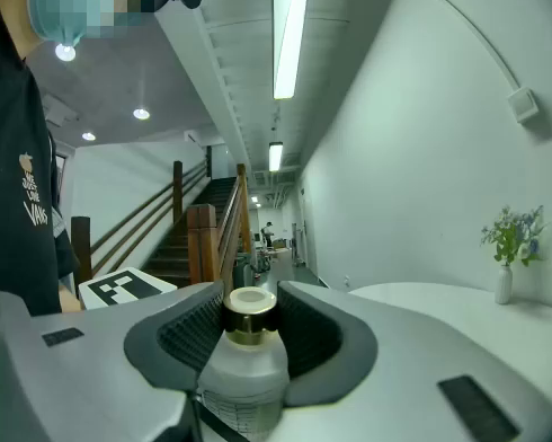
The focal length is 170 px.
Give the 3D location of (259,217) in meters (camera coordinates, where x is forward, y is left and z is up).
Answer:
(5.800, 0.552, 0.128)

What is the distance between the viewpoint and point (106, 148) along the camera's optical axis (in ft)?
5.173

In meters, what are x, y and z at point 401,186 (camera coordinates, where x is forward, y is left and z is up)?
(0.992, -0.826, 0.197)

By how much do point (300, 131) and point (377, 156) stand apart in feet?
7.090

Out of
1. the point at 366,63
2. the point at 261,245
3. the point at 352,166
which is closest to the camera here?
the point at 366,63

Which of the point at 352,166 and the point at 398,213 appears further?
the point at 352,166

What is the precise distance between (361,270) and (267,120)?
247.5 cm

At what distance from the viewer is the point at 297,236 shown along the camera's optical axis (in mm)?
5425

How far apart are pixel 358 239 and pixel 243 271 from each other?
5.688 ft

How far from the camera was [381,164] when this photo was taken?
3.828ft

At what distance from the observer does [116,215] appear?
1.808 m

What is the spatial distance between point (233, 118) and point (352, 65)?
5.087 ft

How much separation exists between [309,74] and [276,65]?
80.4cm

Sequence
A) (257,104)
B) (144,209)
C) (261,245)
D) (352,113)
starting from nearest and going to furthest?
(352,113), (257,104), (144,209), (261,245)

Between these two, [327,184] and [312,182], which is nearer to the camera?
[327,184]

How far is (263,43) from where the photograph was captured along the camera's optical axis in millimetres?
1069

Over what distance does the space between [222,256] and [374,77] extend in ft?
6.574

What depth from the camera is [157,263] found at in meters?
2.339

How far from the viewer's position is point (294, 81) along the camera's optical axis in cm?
122.5

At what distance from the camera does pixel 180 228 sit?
11.269ft

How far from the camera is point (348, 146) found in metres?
1.640

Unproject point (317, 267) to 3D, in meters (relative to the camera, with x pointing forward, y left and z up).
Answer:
(3.802, -0.919, -1.044)

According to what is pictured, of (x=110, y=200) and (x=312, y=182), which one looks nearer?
(x=110, y=200)
